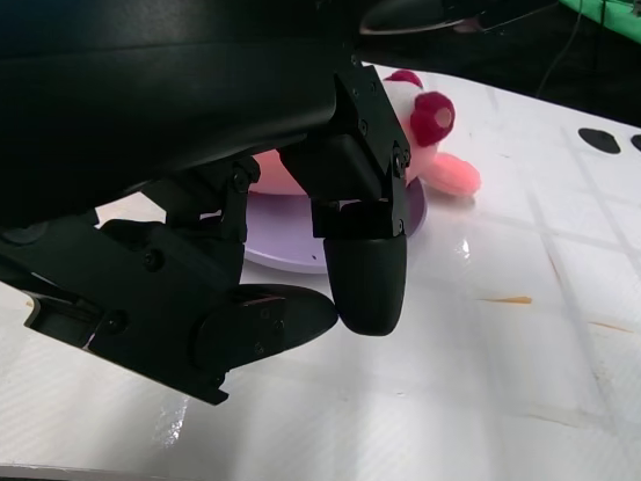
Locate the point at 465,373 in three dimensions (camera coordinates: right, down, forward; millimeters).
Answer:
(90, 83, 283)

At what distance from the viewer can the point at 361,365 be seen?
0.887ft

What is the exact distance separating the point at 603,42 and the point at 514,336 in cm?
75.1

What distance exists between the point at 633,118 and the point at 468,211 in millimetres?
694

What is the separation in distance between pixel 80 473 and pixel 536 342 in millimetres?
280

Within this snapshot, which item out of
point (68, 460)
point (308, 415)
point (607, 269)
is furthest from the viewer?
point (607, 269)

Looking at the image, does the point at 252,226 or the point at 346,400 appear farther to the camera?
the point at 252,226

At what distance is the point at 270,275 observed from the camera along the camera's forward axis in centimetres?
29.6

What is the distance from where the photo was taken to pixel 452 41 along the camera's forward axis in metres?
0.887

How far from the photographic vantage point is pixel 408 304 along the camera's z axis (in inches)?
12.30

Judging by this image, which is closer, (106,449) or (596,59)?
(106,449)

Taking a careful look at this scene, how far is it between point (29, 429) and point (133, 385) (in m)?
0.045

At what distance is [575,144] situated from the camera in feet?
1.827

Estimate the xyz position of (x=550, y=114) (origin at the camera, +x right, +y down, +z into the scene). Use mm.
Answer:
(311, -172, 604)

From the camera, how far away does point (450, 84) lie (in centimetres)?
59.2

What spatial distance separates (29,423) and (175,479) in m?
0.070

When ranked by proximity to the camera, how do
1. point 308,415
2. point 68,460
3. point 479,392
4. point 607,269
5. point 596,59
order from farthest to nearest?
point 596,59 > point 607,269 > point 479,392 > point 308,415 > point 68,460

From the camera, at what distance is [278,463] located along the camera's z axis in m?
0.223

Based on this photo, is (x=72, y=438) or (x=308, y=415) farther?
(x=308, y=415)

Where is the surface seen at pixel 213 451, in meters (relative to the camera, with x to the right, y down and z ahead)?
(-0.050, 0.100, 0.220)

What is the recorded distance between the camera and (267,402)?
0.242 m

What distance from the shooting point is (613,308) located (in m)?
0.359

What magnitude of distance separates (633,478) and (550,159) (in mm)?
355
